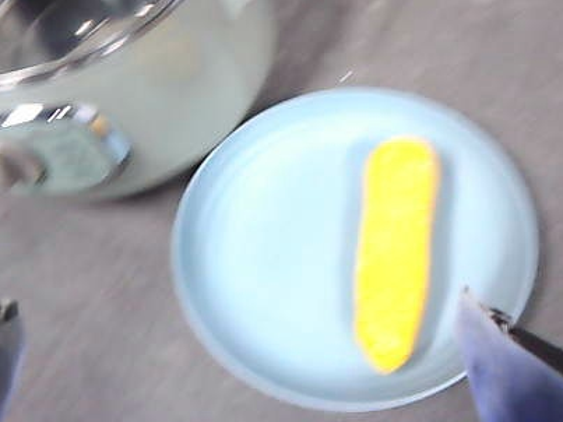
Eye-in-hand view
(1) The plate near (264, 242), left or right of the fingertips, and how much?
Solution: 12 millimetres right.
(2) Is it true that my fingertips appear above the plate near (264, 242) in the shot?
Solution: No.
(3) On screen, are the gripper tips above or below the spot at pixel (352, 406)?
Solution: Above.
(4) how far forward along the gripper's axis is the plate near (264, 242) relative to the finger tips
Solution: 232 millimetres.
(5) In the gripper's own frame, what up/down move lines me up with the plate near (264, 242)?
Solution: 93 millimetres down.
